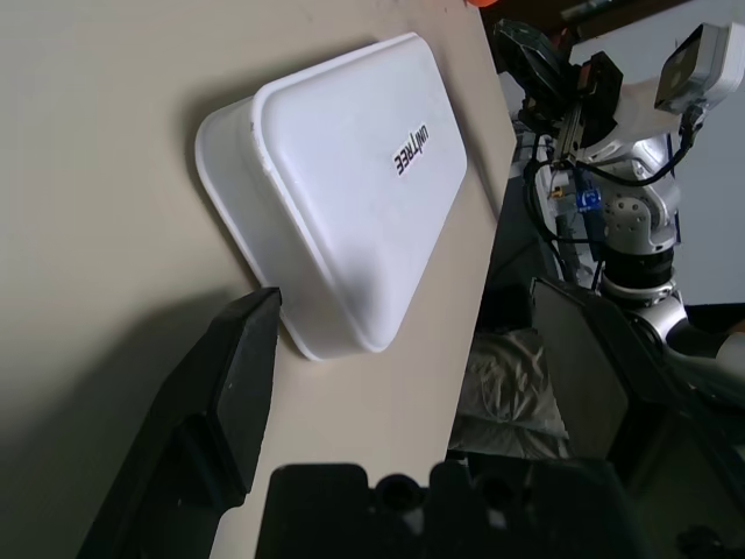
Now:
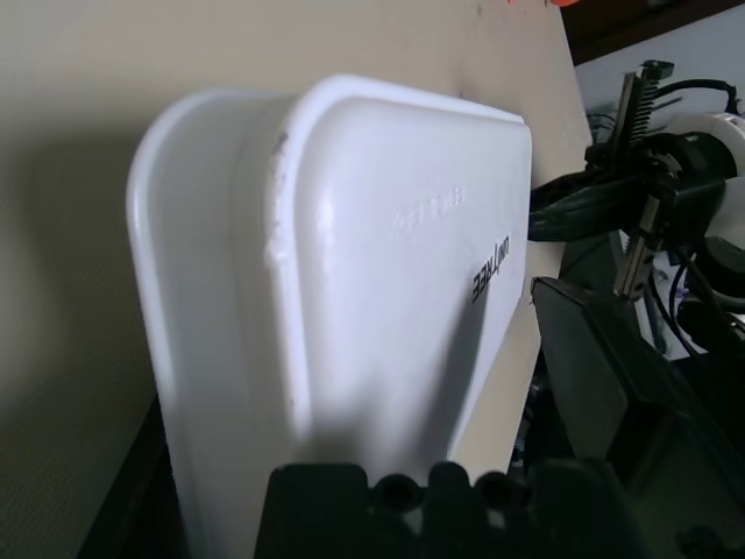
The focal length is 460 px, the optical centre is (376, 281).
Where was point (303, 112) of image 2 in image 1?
moved
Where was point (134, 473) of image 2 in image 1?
on the gripper
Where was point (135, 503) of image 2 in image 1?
on the gripper
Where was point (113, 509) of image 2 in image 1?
on the gripper
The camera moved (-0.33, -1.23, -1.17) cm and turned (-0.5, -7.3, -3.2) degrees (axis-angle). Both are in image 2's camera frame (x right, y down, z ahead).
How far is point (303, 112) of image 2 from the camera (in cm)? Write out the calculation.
In image 1: it moved, so can't triangulate
Depth ≈ 6.2 cm
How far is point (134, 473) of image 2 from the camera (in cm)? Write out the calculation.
In image 1: it moves with the camera, so can't triangulate
Depth ≈ 6.9 cm
